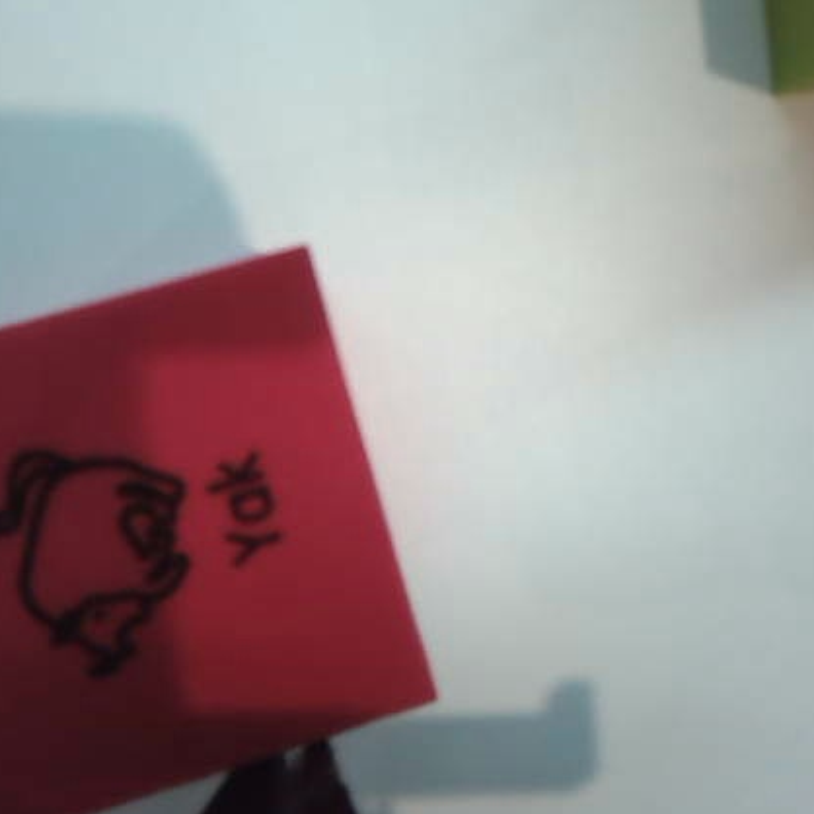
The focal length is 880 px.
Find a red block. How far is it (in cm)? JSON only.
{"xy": [115, 497], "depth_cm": 8.6}
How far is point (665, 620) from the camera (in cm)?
14.9
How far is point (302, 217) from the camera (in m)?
0.14
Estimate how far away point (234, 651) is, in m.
0.09
